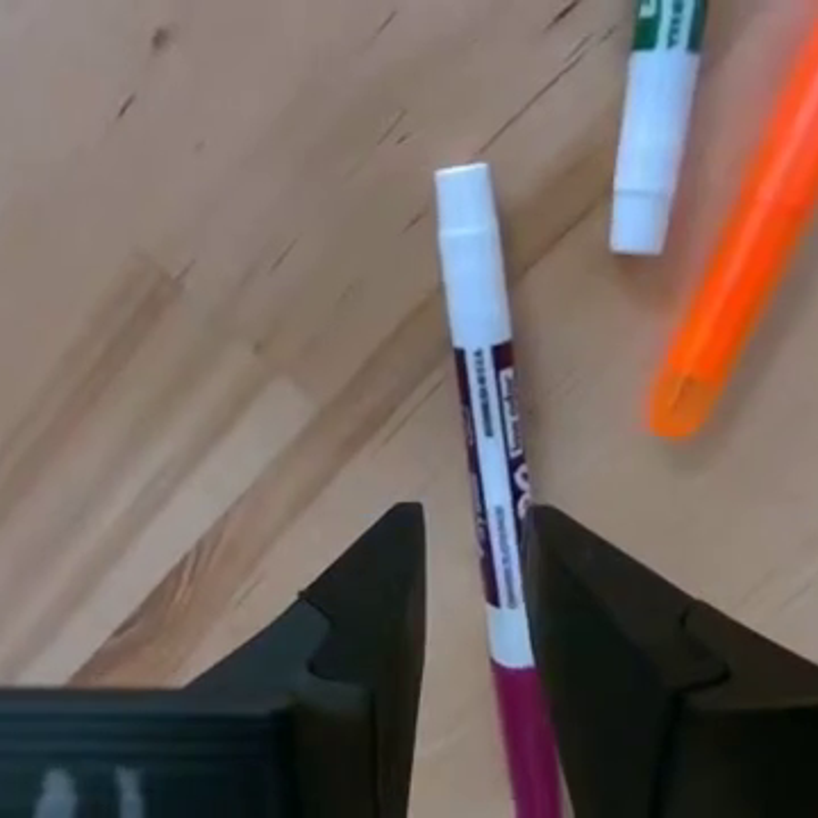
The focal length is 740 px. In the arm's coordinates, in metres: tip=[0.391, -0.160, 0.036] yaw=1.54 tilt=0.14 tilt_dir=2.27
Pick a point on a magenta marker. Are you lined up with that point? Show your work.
Magenta marker: at (485, 430)
Where the gripper would land: (461, 488)
Gap right in the picture ≈ 0.004 m
Gap up in the picture ≈ 0.012 m
Picture right, in the arm's axes = (cos(yaw), sin(yaw)) = (cos(1.54), sin(1.54)) = (0.031, 1.000)
Picture up, in the arm's axes = (-sin(yaw), cos(yaw)) = (-1.000, 0.031)
Move = gap right × picture right + gap up × picture up = 0.004 × (0.031, 1.000) + 0.012 × (-1.000, 0.031) = (-0.012, 0.004) m
New position = tip + move = (0.391, -0.160) + (-0.012, 0.004) = (0.379, -0.156) m
Length of the move = √((-0.012)² + 0.004²) = 0.013 m
Lined up (within 0.02 m)? 0.013 < 0.02, so yes
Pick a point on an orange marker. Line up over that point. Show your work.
Orange marker: at (789, 205)
Where the gripper would land: (461, 488)
Gap right in the picture ≈ 0.049 m
Gap up in the picture ≈ 0.050 m
Picture right, in the arm's axes = (cos(yaw), sin(yaw)) = (cos(1.54), sin(1.54)) = (0.031, 1.000)
Picture up, in the arm's axes = (-sin(yaw), cos(yaw)) = (-1.000, 0.031)
Move = gap right × picture right + gap up × picture up = 0.049 × (0.031, 1.000) + 0.050 × (-1.000, 0.031) = (-0.048, 0.051) m
New position = tip + move = (0.391, -0.160) + (-0.048, 0.051) = (0.343, -0.109) m
Length of the move = √((-0.048)² + 0.051²) = 0.070 m
Already lined up (within 0.02 m)? 0.070 ≥ 0.02, so no
